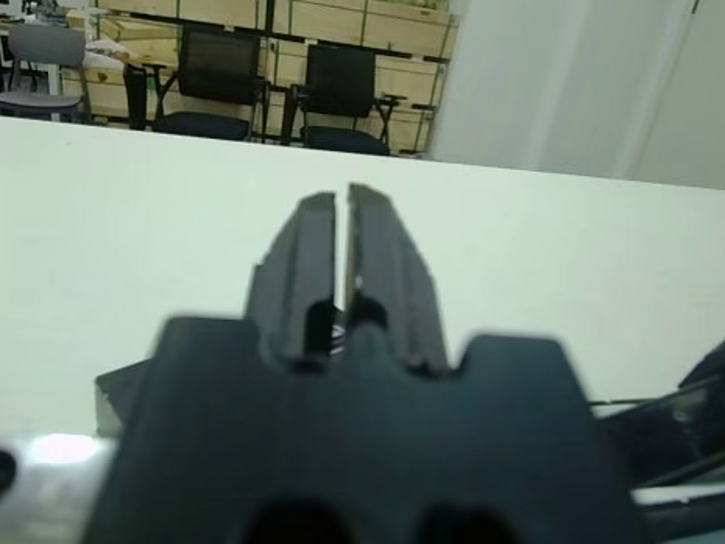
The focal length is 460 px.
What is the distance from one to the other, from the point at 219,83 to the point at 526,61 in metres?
1.996

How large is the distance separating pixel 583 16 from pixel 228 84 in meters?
2.278

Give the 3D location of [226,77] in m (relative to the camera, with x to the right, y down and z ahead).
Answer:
(-0.836, -1.203, 2.724)

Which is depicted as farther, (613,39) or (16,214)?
(613,39)

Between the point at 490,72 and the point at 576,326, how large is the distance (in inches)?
122.74

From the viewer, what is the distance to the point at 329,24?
3106 millimetres

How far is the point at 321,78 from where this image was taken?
2831 mm

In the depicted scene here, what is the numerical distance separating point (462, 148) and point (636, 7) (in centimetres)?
133.6

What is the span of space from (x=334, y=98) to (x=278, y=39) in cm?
68.7

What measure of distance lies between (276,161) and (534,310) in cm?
38.2

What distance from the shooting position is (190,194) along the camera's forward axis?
432 mm

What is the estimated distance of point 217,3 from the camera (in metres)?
2.982

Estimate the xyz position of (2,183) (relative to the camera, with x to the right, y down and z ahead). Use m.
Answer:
(-0.314, -0.077, 0.379)

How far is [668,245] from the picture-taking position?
0.524 meters

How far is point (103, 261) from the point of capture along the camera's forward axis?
0.295 metres

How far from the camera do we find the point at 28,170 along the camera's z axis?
412 millimetres

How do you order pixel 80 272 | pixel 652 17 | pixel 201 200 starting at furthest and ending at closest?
pixel 652 17 > pixel 201 200 > pixel 80 272

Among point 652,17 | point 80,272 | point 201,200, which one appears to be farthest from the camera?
point 652,17

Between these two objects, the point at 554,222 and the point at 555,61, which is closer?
the point at 554,222

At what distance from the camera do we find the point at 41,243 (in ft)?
0.984

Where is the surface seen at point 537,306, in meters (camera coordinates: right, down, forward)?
(0.128, 0.025, 0.348)

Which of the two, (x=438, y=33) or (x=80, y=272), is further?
(x=438, y=33)

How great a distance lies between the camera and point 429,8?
319.3cm
